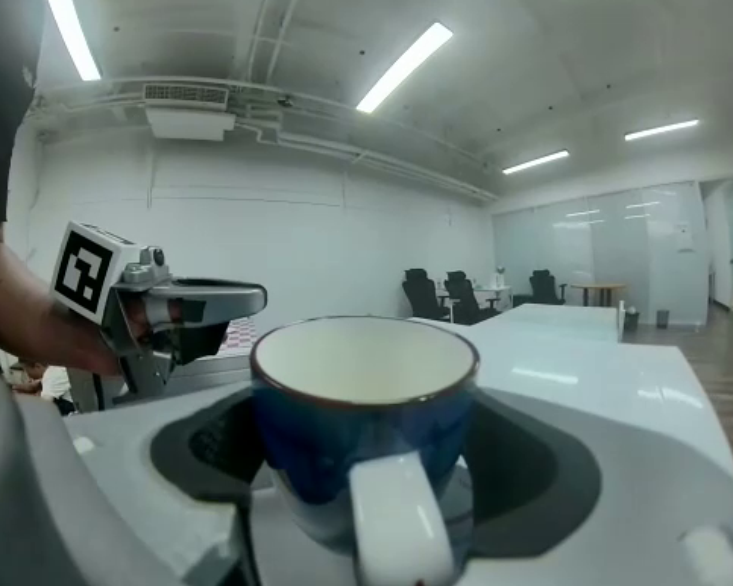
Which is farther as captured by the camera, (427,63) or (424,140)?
(424,140)

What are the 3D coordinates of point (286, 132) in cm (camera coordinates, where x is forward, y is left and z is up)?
(238.2, 101.2, 198.3)

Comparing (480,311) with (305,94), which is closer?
(305,94)

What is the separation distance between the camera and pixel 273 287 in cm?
306.5

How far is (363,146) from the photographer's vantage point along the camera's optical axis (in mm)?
3384

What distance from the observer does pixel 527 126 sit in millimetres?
3285

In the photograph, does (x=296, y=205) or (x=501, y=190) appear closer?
(x=296, y=205)

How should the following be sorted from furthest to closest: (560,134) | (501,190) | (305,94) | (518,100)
(501,190) → (560,134) → (518,100) → (305,94)

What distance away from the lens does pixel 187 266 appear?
2.482m

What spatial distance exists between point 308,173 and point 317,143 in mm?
645

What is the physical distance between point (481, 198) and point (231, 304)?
618.7cm

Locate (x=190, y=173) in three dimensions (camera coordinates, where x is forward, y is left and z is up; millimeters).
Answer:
(2347, 2337, 1531)

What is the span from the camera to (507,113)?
119.84 inches

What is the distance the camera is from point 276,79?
2235 mm

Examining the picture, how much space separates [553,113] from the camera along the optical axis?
2743 millimetres

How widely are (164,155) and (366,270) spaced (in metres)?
3.445

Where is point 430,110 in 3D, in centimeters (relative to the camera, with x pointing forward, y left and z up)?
(319.7, -111.7, 315.0)

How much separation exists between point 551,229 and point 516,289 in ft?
5.316

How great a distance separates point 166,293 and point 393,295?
155.75 inches

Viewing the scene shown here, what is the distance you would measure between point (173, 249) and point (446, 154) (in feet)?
17.515

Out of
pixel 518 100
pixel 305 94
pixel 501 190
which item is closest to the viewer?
pixel 305 94

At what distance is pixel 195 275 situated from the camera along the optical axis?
254.1cm

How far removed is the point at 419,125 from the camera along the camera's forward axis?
3.681 metres
